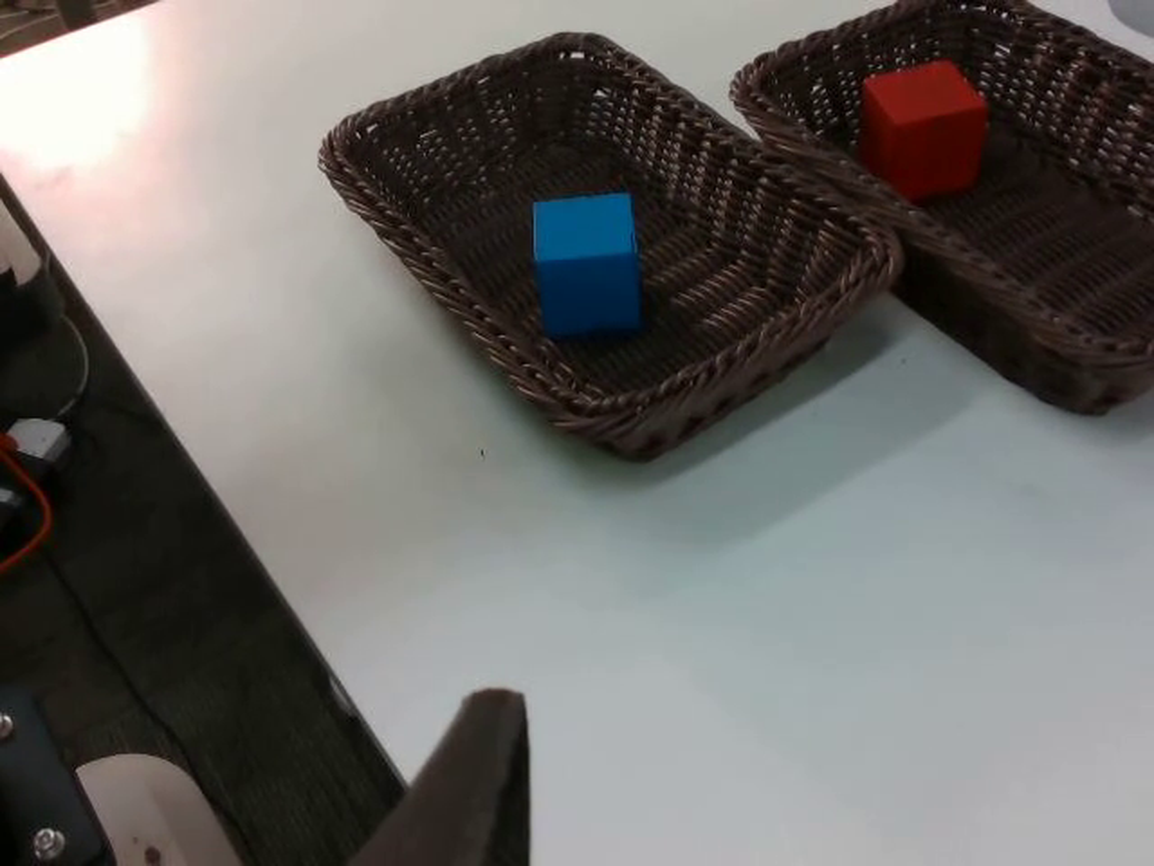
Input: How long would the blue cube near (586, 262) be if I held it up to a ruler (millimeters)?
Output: About 68 mm.
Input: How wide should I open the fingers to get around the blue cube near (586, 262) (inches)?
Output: About 1.9 in.
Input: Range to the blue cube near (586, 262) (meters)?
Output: About 0.526 m.
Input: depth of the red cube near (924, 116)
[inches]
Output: About 22.4 in.
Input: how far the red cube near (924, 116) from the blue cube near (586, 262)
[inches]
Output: About 7.7 in.
